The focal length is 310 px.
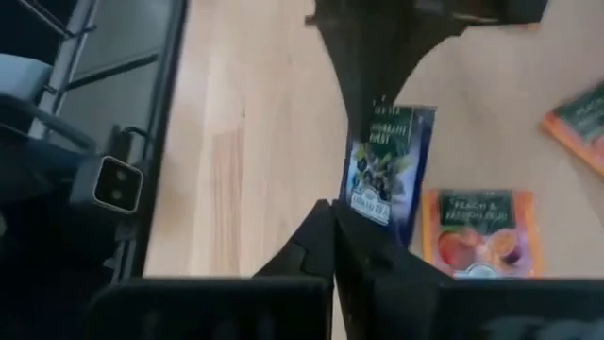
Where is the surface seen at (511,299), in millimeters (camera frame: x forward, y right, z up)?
(35, 24, -15)

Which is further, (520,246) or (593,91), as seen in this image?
(593,91)

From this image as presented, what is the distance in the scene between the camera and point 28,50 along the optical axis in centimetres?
199.1

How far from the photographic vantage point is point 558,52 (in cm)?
22.7

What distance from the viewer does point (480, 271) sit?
0.18m

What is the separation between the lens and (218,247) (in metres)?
0.25

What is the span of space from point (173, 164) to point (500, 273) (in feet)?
0.92

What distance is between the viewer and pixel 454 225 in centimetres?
19.8

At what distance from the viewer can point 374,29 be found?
0.477 ft

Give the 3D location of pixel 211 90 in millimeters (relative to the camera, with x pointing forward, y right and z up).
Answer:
(329, -95, 84)

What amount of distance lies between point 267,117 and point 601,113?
24.4cm

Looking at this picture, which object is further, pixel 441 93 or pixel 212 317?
pixel 441 93

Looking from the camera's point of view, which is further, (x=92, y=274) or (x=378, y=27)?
(x=92, y=274)

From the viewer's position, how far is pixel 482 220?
19.5 centimetres

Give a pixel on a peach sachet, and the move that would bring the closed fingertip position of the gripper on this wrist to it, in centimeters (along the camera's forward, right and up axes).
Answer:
(477, 231), offset (8.4, 10.2, -2.1)

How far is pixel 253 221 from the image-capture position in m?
0.25

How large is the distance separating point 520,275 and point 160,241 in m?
0.27

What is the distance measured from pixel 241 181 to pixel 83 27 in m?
2.55

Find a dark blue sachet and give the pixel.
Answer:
[387, 170]
